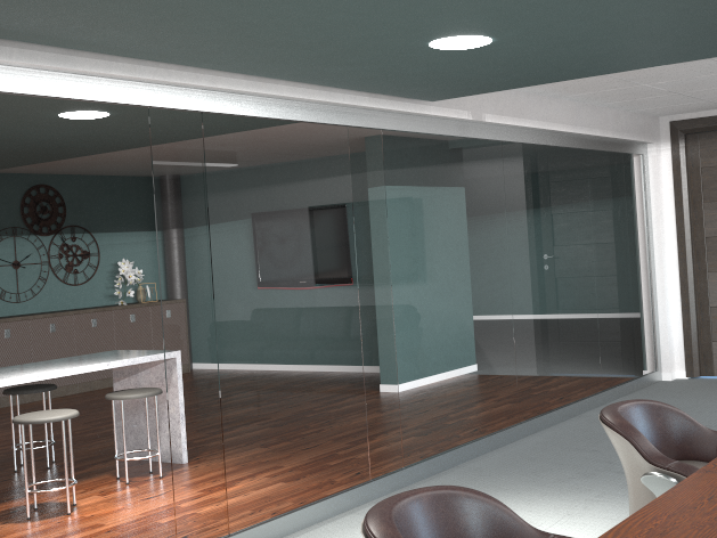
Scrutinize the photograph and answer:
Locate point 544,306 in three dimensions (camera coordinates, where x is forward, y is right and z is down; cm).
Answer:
(667, 124, 25)

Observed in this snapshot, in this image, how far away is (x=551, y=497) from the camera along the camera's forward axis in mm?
4856

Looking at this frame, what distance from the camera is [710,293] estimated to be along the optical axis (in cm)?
811

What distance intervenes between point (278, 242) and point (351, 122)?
815 millimetres

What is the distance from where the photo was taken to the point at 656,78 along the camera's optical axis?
6098mm

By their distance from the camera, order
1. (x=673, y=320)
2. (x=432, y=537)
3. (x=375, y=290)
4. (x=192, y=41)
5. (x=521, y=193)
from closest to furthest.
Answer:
(x=432, y=537), (x=192, y=41), (x=375, y=290), (x=521, y=193), (x=673, y=320)

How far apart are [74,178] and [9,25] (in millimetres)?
7848

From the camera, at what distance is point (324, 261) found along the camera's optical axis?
4.90 m

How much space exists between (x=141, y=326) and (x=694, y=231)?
5.87 meters

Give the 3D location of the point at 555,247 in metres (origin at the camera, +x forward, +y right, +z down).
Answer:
(6.84, 1.35, -0.14)

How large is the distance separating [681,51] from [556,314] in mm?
2791

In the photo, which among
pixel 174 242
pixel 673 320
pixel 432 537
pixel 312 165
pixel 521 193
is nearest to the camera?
pixel 432 537

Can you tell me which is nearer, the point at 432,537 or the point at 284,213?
the point at 432,537

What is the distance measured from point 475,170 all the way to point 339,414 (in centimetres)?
188

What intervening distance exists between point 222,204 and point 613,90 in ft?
10.7

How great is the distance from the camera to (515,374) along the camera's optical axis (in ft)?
20.8

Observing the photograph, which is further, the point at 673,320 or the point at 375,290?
the point at 673,320

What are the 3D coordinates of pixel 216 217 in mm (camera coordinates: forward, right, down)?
(4344, -601, -221)

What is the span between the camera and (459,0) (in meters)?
3.19

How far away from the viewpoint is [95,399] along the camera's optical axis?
9.77m

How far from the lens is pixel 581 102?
277 inches

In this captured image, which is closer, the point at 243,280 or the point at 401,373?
the point at 243,280

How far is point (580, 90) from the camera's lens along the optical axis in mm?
6466
